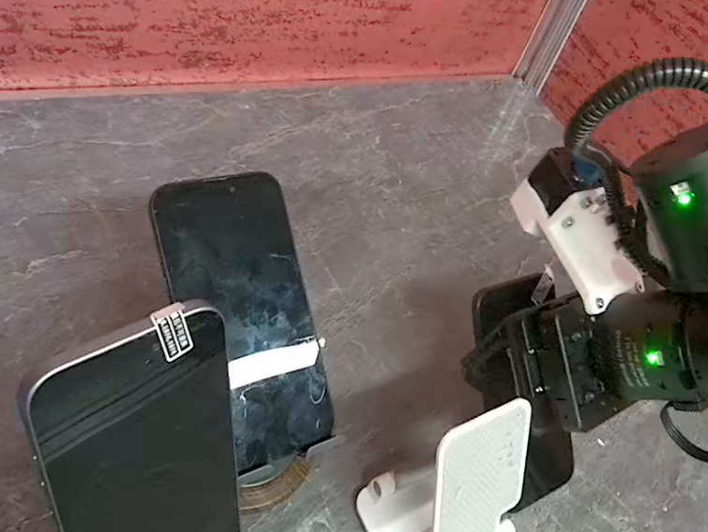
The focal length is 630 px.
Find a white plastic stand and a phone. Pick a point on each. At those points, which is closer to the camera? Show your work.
White plastic stand: pixel (414, 521), depth: about 40.3 cm
Phone: pixel (127, 411), depth: about 22.8 cm
Comparison: 22.8 < 40.3
Closer to the camera: phone
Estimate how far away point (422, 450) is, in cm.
44.3
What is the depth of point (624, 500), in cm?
47.8
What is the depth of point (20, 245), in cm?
42.7
